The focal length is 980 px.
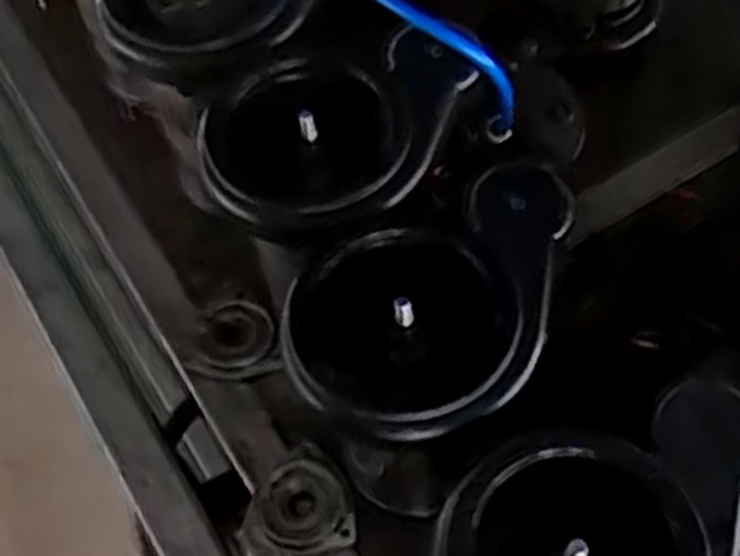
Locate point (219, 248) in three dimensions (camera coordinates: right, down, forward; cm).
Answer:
(-11.1, -2.2, 74.0)

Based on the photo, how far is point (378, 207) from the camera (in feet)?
1.687

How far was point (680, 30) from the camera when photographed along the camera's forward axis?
36.41 inches

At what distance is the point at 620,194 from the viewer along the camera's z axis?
0.721m

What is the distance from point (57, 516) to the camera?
1.629 metres

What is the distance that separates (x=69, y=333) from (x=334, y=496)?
21.3cm

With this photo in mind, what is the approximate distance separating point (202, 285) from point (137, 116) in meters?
0.189

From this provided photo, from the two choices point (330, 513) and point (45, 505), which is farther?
point (45, 505)

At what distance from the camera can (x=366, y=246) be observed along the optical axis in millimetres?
490

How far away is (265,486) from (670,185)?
1.253 ft

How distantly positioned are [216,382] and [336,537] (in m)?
0.138

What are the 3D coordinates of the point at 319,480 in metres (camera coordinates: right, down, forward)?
(-0.031, 0.124, 0.604)

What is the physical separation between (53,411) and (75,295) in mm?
1018

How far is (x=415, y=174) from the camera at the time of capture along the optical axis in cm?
52.1

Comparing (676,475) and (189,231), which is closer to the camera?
(676,475)

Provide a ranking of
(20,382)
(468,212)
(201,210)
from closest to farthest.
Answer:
(468,212), (201,210), (20,382)

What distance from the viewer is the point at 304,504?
1.973ft

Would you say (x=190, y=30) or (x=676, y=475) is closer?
(x=676, y=475)

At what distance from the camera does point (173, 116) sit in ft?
2.546

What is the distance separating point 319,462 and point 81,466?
3.767 feet

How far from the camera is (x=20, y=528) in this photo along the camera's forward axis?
161.8cm

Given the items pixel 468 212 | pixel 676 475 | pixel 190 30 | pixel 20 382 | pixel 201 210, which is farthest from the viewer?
pixel 20 382

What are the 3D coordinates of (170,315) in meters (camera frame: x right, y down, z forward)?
(-0.131, 0.025, 0.660)
